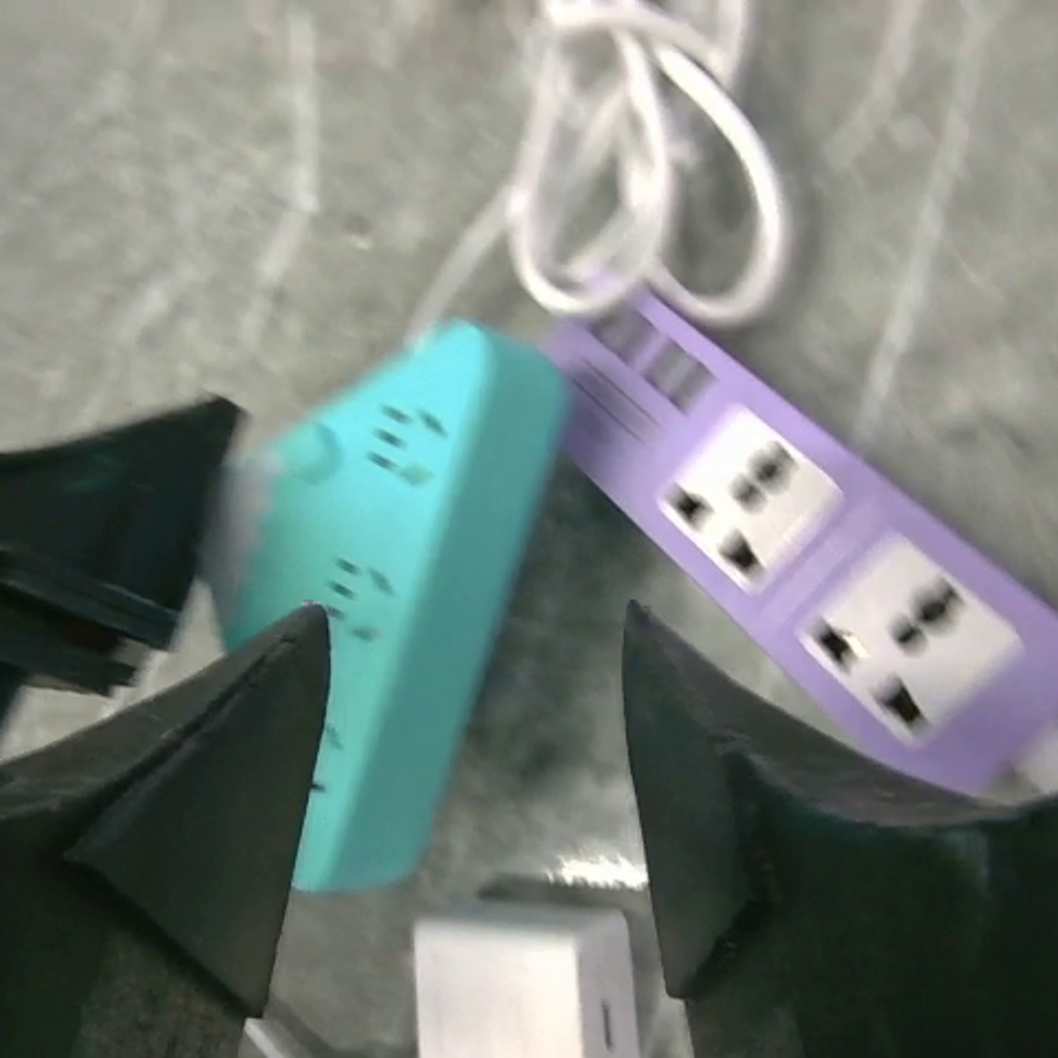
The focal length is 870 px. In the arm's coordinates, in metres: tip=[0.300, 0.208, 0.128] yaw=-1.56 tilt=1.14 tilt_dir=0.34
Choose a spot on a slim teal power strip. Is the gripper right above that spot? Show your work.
Slim teal power strip: at (393, 519)
Spot straight below the gripper: (728, 646)
Gap right in the picture ≈ -0.056 m
Gap up in the picture ≈ 0.031 m
Picture right, in the arm's axes = (cos(yaw), sin(yaw)) = (cos(-1.56), sin(-1.56)) = (0.011, -1.000)
Picture up, in the arm's axes = (-sin(yaw), cos(yaw)) = (1.000, 0.011)
Move = gap right · picture right + gap up · picture up = -0.056 · (0.011, -1.000) + 0.031 · (1.000, 0.011) = (0.030, 0.056) m
New position = tip + move = (0.300, 0.208) + (0.030, 0.056) = (0.330, 0.264) m
Distance to move = √(0.030² + 0.056²) = 0.064 m
Lined up (within 0.02 m)? 0.064 ≥ 0.02, so no
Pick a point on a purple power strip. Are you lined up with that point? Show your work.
Purple power strip: at (929, 651)
Spot straight below the gripper: (728, 646)
Gap right in the picture ≈ 0.056 m
Gap up in the picture ≈ -0.003 m
Picture right, in the arm's axes = (cos(yaw), sin(yaw)) = (cos(-1.56), sin(-1.56)) = (0.011, -1.000)
Picture up, in the arm's axes = (-sin(yaw), cos(yaw)) = (1.000, 0.011)
Move = gap right · picture right + gap up · picture up = 0.056 · (0.011, -1.000) + (-0.003) · (1.000, 0.011) = (-0.002, -0.056) m
New position = tip + move = (0.300, 0.208) + (-0.002, -0.056) = (0.298, 0.152) m
Distance to move = √((-0.002)² + (-0.056)²) = 0.056 m
Lined up (within 0.02 m)? 0.056 ≥ 0.02, so no
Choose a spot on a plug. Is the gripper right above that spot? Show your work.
Plug: at (516, 979)
Spot straight below the gripper: (728, 646)
Gap right in the picture ≈ -0.051 m
Gap up in the picture ≈ -0.089 m
Picture right, in the arm's axes = (cos(yaw), sin(yaw)) = (cos(-1.56), sin(-1.56)) = (0.011, -1.000)
Picture up, in the arm's axes = (-sin(yaw), cos(yaw)) = (1.000, 0.011)
Move = gap right · picture right + gap up · picture up = -0.051 · (0.011, -1.000) + (-0.089) · (1.000, 0.011) = (-0.090, 0.050) m
New position = tip + move = (0.300, 0.208) + (-0.090, 0.050) = (0.210, 0.258) m
Distance to move = √((-0.090)² + 0.050²) = 0.103 m
Lined up (within 0.02 m)? 0.103 ≥ 0.02, so no
